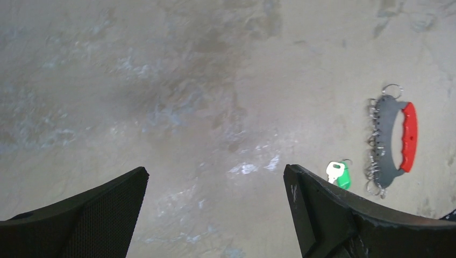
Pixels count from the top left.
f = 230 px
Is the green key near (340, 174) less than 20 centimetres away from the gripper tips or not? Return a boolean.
False

